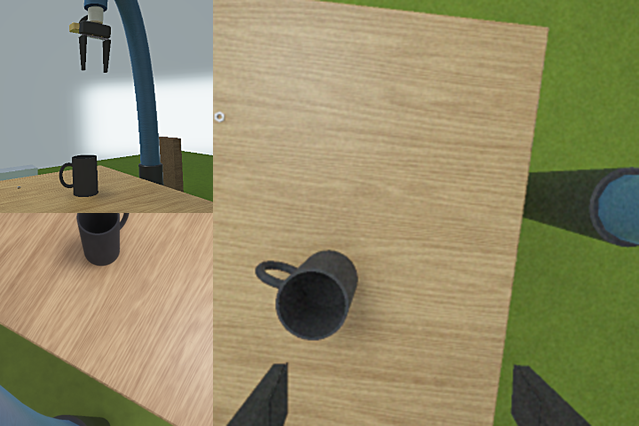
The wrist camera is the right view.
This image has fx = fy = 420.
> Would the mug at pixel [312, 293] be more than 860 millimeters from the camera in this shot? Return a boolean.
false
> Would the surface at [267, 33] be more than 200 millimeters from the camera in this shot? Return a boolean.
true
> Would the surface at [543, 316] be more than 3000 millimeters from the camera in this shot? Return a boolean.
false
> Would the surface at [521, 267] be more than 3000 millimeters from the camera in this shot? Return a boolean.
false
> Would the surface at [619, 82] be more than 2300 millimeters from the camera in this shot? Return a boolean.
false
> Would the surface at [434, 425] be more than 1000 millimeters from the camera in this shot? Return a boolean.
false
